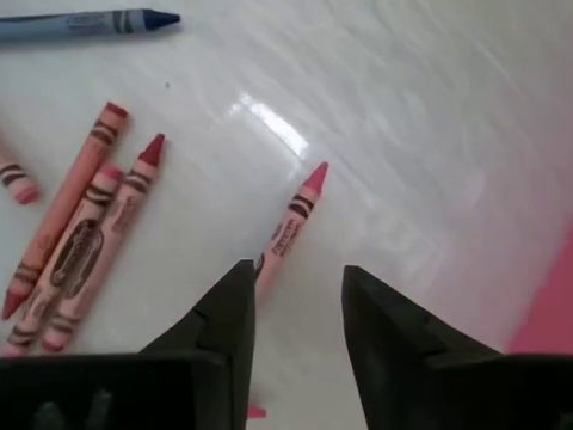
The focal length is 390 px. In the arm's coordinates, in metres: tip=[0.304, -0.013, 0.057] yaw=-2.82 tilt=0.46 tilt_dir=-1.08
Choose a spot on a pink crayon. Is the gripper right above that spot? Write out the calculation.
Pink crayon: pixel (287, 231)
Going straight down, the gripper lands at: (300, 275)
Offset right in the picture ≈ -0.004 m
Offset up in the picture ≈ 0.015 m
Picture right, in the arm's axes = (cos(yaw), sin(yaw)) = (cos(-2.82), sin(-2.82)) = (-0.949, -0.316)
Picture up, in the arm's axes = (-sin(yaw), cos(yaw)) = (0.316, -0.949)
Move = offset right × picture right + offset up × picture up = -0.004 × (-0.949, -0.316) + 0.015 × (0.316, -0.949) = (0.009, -0.013) m
Target = tip + move = (0.304, -0.013) + (0.009, -0.013) = (0.313, -0.026) m
Length of the move = √(0.009² + (-0.013)²) = 0.016 m
Lined up (within 0.02 m)? 0.016 < 0.02, so yes
